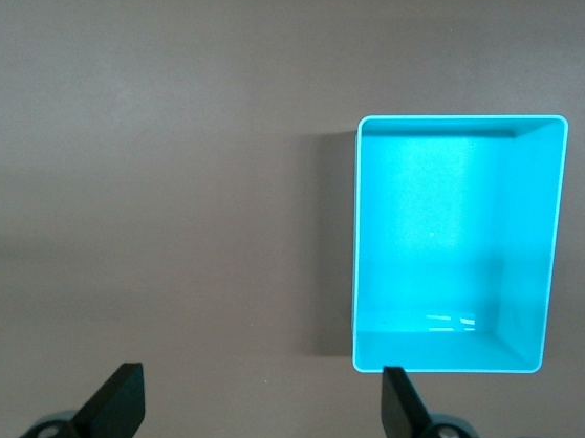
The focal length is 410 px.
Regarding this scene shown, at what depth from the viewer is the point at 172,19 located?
0.56 metres

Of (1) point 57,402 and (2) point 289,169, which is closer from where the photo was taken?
(2) point 289,169

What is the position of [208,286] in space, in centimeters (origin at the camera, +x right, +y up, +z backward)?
(-12.8, -10.2, -61.3)

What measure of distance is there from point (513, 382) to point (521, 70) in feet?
1.52

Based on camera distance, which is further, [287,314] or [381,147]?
[287,314]

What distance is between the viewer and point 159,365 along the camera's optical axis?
634mm

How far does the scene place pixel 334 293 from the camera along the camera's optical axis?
0.61m

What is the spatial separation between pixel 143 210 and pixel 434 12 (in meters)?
0.49

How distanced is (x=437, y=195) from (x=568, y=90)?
22.4cm

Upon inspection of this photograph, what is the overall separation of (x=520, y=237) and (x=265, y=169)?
1.185 ft

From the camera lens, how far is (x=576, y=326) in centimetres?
60.2

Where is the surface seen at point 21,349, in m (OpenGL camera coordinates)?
(-0.432, -0.208, -0.638)

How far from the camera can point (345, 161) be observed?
578mm

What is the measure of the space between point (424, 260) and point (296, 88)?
0.31 m

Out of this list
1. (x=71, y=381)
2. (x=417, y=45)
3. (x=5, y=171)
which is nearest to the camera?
(x=417, y=45)

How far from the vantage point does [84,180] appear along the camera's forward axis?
595 mm

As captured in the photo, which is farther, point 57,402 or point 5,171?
point 57,402

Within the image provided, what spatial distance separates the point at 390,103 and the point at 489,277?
292 mm

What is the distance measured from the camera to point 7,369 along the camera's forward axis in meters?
0.64

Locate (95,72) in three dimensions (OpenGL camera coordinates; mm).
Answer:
(-277, 206, -572)

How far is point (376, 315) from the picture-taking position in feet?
2.00

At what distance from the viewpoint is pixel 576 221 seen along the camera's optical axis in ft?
1.90

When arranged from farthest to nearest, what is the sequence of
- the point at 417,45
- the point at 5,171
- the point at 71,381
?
the point at 71,381 → the point at 5,171 → the point at 417,45
